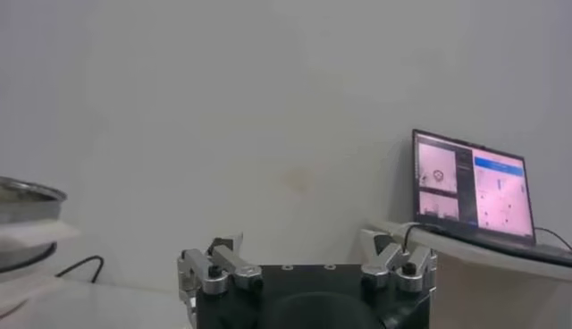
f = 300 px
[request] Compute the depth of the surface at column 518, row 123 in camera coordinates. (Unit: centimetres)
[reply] 82.9 centimetres
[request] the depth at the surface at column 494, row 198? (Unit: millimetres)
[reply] 748 millimetres
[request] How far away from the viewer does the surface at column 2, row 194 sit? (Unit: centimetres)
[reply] 43.3 centimetres
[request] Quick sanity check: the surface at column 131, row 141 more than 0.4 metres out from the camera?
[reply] yes
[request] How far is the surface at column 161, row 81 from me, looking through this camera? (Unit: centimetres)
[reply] 69.8 centimetres
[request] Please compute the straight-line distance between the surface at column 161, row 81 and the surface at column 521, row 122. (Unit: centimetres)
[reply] 97.1 centimetres
